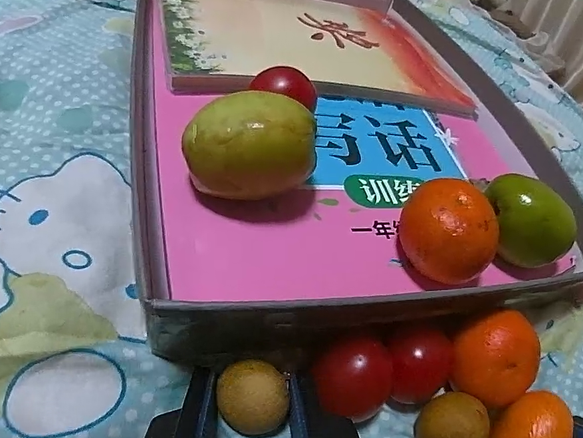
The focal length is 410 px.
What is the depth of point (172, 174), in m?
0.154
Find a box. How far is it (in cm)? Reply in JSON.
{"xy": [199, 333], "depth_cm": 10.8}
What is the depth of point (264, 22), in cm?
22.8
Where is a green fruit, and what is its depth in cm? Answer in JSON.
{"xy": [534, 220], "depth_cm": 14.8}
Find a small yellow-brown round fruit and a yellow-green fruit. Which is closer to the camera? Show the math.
Small yellow-brown round fruit: pixel (253, 407), depth ≈ 10.9 cm
Yellow-green fruit: pixel (248, 145), depth ≈ 12.9 cm
Depths: 10.9 < 12.9
Closer to the camera: small yellow-brown round fruit
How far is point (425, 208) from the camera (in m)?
0.138
